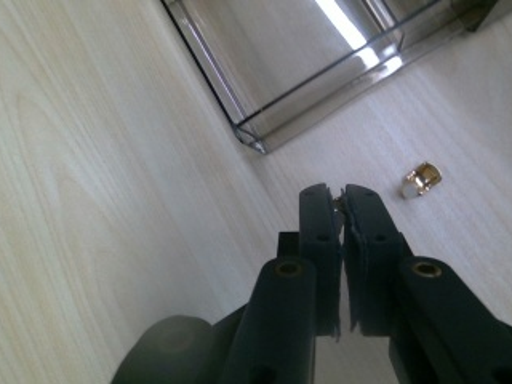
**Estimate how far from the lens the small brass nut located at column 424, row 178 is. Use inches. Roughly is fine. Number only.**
5

